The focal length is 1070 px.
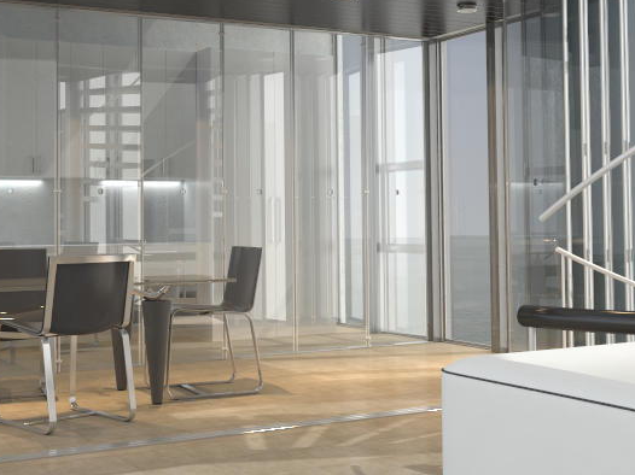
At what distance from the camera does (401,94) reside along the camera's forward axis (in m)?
9.33

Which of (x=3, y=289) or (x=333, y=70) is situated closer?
(x=3, y=289)

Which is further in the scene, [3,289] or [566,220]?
[566,220]

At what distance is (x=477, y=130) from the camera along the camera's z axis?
9.06 meters

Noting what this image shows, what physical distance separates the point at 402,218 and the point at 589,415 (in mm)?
6919

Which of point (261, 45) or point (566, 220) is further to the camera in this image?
point (261, 45)

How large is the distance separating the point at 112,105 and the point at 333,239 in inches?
86.0

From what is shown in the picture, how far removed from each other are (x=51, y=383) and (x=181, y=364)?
267 centimetres

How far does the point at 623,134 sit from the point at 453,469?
178 inches

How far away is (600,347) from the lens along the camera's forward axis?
3.16 meters

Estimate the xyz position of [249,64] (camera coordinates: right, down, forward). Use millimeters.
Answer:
(-551, -1401, 8588)

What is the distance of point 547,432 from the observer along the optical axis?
2582 mm

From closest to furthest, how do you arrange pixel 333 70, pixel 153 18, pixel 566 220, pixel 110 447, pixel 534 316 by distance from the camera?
1. pixel 534 316
2. pixel 110 447
3. pixel 566 220
4. pixel 153 18
5. pixel 333 70

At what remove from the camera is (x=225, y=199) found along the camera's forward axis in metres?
8.47

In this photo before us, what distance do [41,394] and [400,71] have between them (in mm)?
4295

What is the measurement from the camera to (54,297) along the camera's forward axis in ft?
18.3

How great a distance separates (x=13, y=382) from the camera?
7.39 m

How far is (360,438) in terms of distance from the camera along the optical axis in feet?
17.8

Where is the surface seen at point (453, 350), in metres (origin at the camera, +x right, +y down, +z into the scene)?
(1.13, 0.93, 8.94)

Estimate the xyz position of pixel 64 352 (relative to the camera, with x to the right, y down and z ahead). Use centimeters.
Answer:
(-185, 84, 786)

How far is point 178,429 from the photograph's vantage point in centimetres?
569

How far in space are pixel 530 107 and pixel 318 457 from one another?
308cm

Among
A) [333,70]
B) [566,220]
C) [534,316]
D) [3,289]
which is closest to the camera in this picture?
[534,316]
